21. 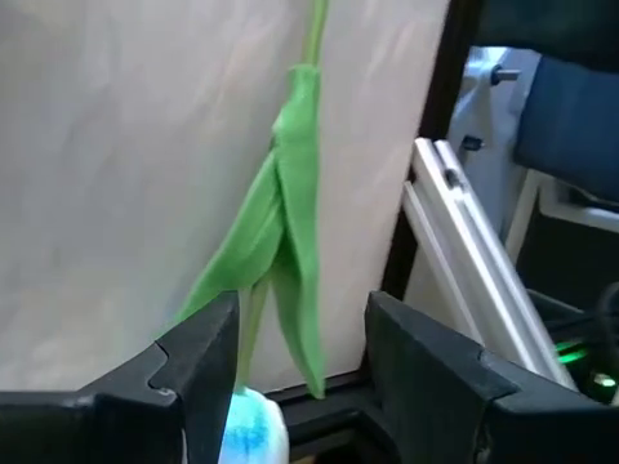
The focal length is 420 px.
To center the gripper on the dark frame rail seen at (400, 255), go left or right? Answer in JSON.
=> {"answer": "right"}
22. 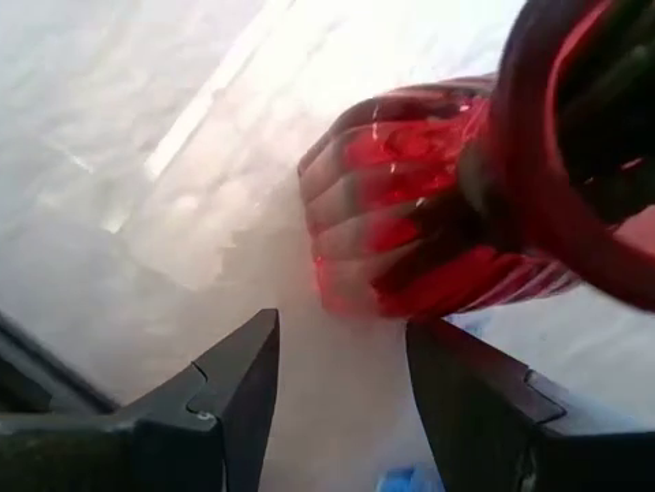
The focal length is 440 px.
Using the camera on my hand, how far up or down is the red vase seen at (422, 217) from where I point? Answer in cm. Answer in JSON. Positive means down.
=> {"down_cm": -3.1}
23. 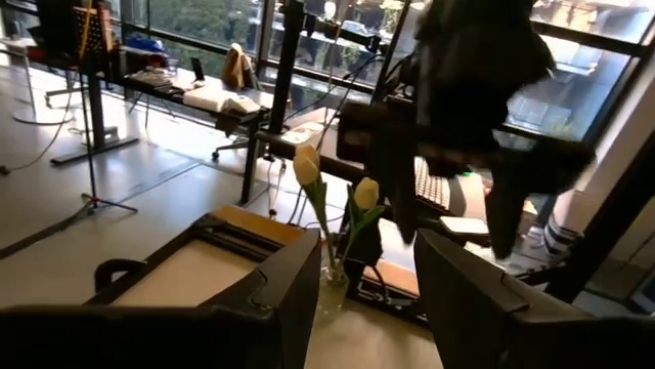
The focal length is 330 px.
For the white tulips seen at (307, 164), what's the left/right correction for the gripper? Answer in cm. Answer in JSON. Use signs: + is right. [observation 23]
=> {"right_cm": -4.5}
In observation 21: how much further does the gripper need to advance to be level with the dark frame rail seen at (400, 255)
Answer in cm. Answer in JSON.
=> {"answer_cm": 8.2}
